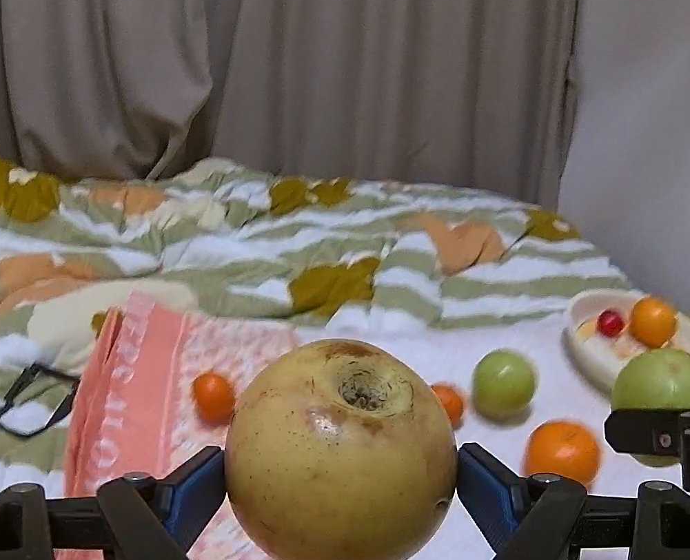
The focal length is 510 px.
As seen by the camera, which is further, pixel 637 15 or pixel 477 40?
pixel 477 40

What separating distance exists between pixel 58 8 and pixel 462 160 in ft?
4.300

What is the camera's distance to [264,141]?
59.19 inches

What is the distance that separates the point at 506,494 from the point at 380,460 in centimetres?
3.0

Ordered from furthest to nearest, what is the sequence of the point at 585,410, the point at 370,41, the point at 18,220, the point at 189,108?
the point at 370,41 → the point at 189,108 → the point at 18,220 → the point at 585,410

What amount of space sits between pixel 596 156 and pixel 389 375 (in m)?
1.490

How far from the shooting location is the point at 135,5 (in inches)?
44.03

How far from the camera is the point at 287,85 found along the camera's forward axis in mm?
1446

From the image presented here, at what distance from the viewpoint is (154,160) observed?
1.385 m

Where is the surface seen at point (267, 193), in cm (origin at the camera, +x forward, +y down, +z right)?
(125.0, -21.4, -19.0)

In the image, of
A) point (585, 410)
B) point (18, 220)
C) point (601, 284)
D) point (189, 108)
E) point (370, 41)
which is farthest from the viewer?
point (370, 41)

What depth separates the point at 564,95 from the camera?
1440 mm

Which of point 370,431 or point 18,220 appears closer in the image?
point 370,431

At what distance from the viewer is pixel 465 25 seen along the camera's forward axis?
1.386 metres

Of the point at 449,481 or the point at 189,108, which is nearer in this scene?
the point at 449,481

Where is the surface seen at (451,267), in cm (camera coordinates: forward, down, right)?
(103.5, -2.7, 21.5)

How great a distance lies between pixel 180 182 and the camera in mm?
1267

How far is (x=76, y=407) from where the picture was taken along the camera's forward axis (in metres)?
0.334

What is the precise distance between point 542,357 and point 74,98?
1307 mm

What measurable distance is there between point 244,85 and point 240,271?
0.710 m

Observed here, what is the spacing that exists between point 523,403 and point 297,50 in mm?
1292

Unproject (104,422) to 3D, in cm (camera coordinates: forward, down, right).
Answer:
(35.3, 10.5, -18.5)

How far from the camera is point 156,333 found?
0.472m
